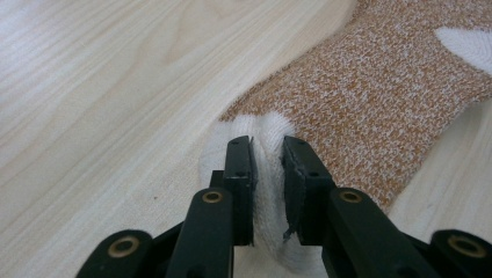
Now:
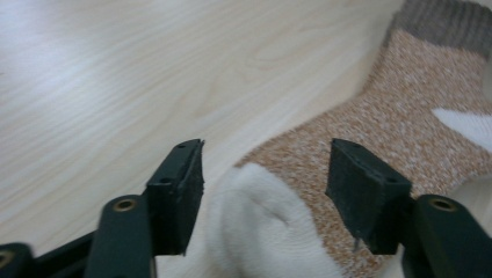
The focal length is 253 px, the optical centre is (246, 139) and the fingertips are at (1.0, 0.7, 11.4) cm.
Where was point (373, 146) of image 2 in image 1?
[376, 69]
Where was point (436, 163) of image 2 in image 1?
[438, 91]
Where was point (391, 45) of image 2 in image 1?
out of view
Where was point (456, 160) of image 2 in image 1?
[458, 86]
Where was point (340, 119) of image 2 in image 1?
[334, 48]
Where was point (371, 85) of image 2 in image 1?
[363, 11]
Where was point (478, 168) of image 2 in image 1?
[479, 93]
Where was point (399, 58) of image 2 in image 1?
out of view
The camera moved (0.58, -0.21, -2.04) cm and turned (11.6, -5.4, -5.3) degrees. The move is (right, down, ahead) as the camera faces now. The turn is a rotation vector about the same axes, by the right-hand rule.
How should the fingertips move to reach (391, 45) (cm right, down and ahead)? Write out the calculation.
Match in image 1: out of view, so can't triangulate
Estimated depth ≈ 23.8 cm
Right of the camera ≈ 13.8 cm
Down from the camera ≈ -8.9 cm
From the fingertips = (right, down, depth) - fingertips = (13.8, -8.9, 23.8) - (1.0, 0.7, 11.4) = (12.8, -9.6, 12.4) cm
If I closed now, would that point be between the fingertips? no
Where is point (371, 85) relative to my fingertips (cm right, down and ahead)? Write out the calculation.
Match in image 1: (363, 11)
Lens distortion: small
Without the rotation = (363, 11) rotated by (-11.6, 5.4, 5.3) degrees = (392, 77)
Shift in x = 392 - 371 = 21 px
Pixels from centre = 392 - 246 = 146 px
Depth = (focal length · move right - pixels from centre · move ahead) / shift = (253 · 0.58 - 146 · (-2.04)) / 21 = (146.74 - (-297.84)) / 21 = 444.58 / 21 = 21.2 cm
Right of the camera = (x - centre x) · depth / focal length = (371 - 246) · 21.2 / 253 = 10.5 cm
Down from the camera = (y - centre y) · depth / focal length = (85 - 139) · 21.2 / 253 = -4.5 cm
From the fingertips = (right, down, depth) - fingertips = (10.5, -4.5, 21.2) - (1.0, 0.7, 11.4) = (9.5, -5.2, 9.8) cm
If I closed now, would that point be between the fingertips? no
